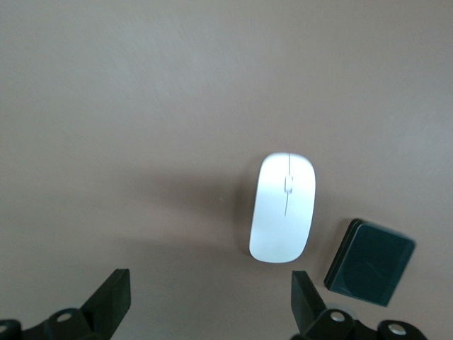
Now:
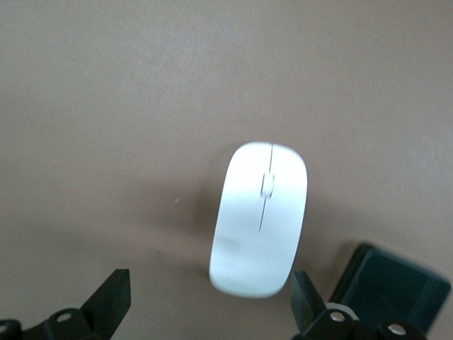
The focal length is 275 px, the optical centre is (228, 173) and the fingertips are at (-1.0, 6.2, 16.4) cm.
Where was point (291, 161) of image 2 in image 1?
[304, 166]
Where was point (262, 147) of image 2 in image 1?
[282, 157]
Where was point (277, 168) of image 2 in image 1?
[294, 171]
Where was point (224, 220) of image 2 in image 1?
[259, 211]
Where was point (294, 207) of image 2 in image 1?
[307, 199]
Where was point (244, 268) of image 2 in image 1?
[274, 243]
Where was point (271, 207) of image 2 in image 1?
[292, 199]
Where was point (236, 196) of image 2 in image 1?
[267, 193]
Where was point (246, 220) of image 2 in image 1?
[274, 209]
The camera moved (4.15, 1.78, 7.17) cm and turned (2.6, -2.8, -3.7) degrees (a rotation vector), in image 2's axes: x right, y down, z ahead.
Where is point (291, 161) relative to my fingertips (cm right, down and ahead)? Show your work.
In image 1: (304, 166)
Lens distortion: small
Without the rotation = (304, 166) rotated by (-2.6, 2.8, 3.7) degrees = (319, 184)
Parallax in x = 319 - 291 = 28 px
Pixels from centre = 319 - 228 = 91 px
Depth = (focal length · move right - pixels from centre · move ahead) / parallax = (275 · 4.15 - 91 · 7.17) / 28 = (1141.25 - 652.47) / 28 = 488.78 / 28 = 17.5 cm
Right of the camera = (x - centre x) · depth / focal length = (291 - 228) · 17.5 / 275 = 4.0 cm
Down from the camera = (y - centre y) · depth / focal length = (161 - 173) · 17.5 / 275 = -0.8 cm
Offset = (right, down, depth) - fingertips = (4.0, -0.8, 17.5) - (-1.0, 6.2, 16.4) = (5.0, -7.0, 1.1) cm
Between the fingers? no
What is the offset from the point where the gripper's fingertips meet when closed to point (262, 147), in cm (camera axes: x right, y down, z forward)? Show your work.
In image 1: (282, 157)
Lens distortion: small
Without the rotation = (282, 157) rotated by (-2.6, 2.8, 3.7) degrees = (297, 173)
Parallax in x = 297 - 262 = 35 px
Pixels from centre = 297 - 228 = 69 px
Depth = (focal length · move right - pixels from centre · move ahead) / parallax = (275 · 4.15 - 69 · 7.17) / 35 = (1141.25 - 494.73) / 35 = 646.52 / 35 = 18.5 cm
Right of the camera = (x - centre x) · depth / focal length = (262 - 228) · 18.5 / 275 = 2.3 cm
Down from the camera = (y - centre y) · depth / focal length = (147 - 173) · 18.5 / 275 = -1.7 cm
Offset = (right, down, depth) - fingertips = (2.3, -1.7, 18.5) - (-1.0, 6.2, 16.4) = (3.3, -7.9, 2.1) cm
Between the fingers? no
